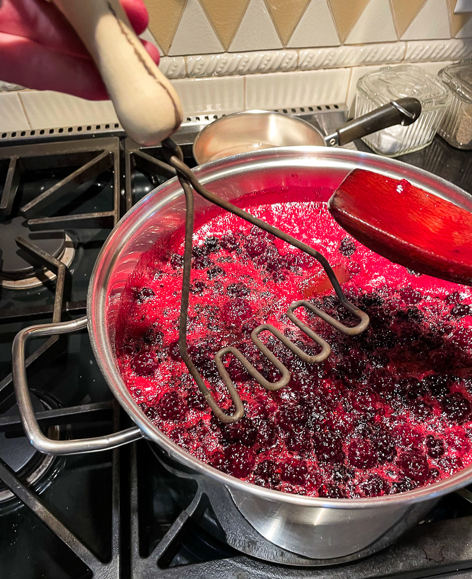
Between the pot handle loop at [28, 406] and the stainless steel saucepan at [292, 130], the lens is nearest to the pot handle loop.
The depth of the glass storage jar at [395, 90] is 0.801 meters.
The embossed white tile at [241, 63] lies at roughly 0.815 meters from the camera.
